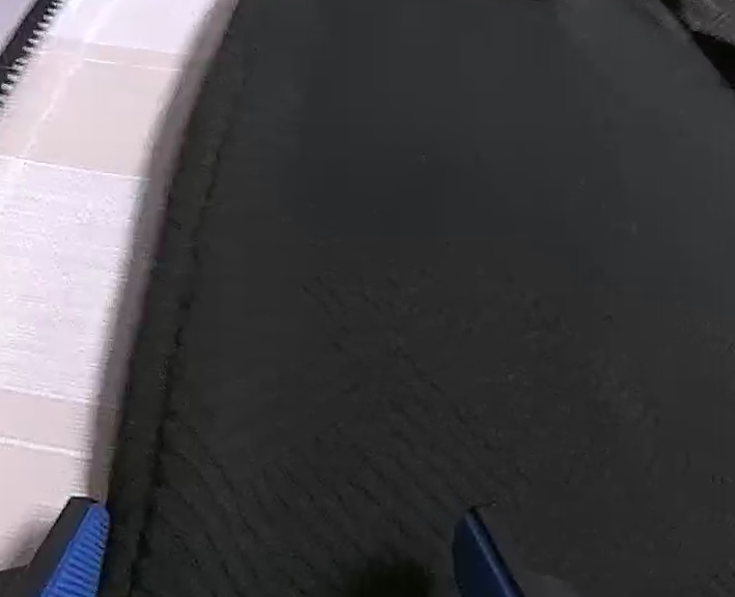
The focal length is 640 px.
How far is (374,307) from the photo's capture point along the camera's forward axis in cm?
17.7

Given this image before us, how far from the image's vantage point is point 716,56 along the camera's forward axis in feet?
1.52

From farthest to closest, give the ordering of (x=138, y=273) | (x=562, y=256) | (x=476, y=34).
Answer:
1. (x=476, y=34)
2. (x=562, y=256)
3. (x=138, y=273)

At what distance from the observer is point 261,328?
15.6cm

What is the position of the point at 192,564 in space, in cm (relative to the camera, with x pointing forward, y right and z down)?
(11.4, -3.4, 5.2)

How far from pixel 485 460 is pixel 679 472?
0.07 metres

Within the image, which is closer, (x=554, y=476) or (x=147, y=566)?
(x=147, y=566)

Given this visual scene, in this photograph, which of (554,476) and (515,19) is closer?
(554,476)

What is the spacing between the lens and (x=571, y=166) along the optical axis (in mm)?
256

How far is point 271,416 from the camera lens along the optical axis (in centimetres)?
14.1

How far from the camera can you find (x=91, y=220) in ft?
0.59

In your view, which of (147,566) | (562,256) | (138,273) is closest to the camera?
(147,566)

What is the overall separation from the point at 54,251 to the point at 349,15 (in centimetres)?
18.6

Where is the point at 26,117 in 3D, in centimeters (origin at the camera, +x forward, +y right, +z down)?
(19.9, -11.9, -6.8)

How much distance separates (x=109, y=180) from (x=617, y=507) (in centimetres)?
18.2

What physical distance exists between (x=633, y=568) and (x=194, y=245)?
0.14m

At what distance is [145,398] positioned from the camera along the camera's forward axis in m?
0.13

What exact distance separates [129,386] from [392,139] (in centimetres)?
13.7

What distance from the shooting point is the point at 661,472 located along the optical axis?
173mm

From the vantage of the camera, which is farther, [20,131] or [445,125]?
[445,125]

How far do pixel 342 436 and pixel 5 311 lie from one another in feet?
0.32

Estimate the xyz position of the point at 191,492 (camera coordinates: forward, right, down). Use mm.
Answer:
(122, -35, 39)

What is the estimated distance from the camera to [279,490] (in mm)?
131
